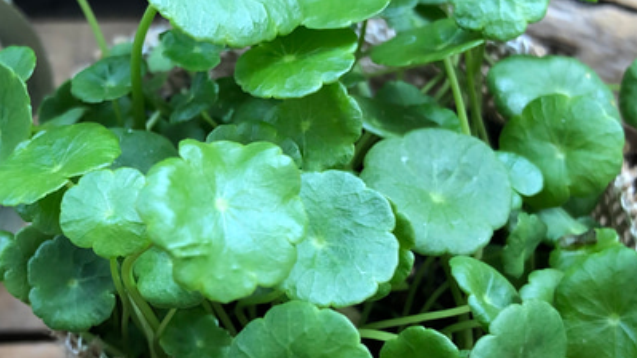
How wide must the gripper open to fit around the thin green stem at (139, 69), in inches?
0.1
